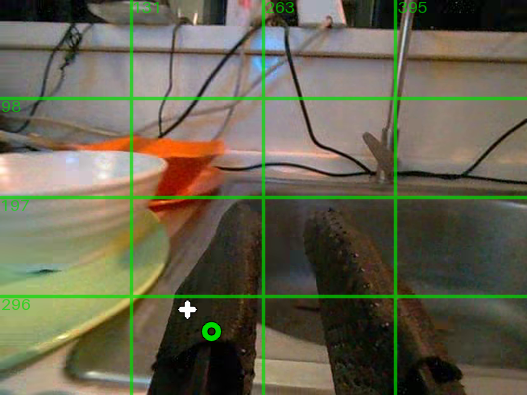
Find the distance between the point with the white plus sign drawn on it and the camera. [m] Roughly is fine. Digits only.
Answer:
0.06
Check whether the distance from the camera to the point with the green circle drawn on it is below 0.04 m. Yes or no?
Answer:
no
